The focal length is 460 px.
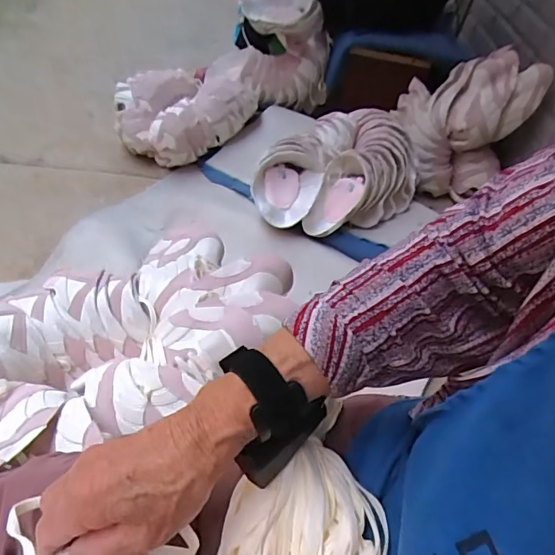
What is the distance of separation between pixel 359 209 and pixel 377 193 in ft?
0.222

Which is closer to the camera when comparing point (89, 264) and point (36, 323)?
point (36, 323)

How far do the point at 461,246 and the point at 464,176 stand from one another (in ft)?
3.579

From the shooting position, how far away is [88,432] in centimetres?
54.4

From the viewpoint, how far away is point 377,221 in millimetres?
1148

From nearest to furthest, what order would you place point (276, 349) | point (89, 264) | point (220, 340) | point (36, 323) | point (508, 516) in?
point (508, 516)
point (276, 349)
point (220, 340)
point (36, 323)
point (89, 264)

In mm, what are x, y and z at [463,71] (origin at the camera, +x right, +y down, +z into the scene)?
(474, -522, 1165)

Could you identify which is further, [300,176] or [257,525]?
[300,176]

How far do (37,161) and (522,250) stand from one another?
137.0 cm

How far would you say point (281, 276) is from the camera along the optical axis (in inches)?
28.02

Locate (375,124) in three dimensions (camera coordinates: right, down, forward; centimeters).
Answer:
(25.8, -40.3, 120.5)

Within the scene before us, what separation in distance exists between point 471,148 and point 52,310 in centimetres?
106.8

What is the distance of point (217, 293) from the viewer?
684mm

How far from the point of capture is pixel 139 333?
2.364 ft

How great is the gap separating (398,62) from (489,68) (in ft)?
1.241

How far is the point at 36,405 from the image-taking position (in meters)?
0.563

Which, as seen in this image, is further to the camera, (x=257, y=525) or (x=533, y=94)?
(x=533, y=94)

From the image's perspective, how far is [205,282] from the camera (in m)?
0.699

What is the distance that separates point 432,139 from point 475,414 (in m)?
1.127

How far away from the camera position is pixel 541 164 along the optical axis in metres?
0.256

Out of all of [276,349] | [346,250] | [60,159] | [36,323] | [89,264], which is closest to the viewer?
[276,349]

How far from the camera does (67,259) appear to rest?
3.168ft

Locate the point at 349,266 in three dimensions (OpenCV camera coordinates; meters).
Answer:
(0.172, -0.026, 1.097)
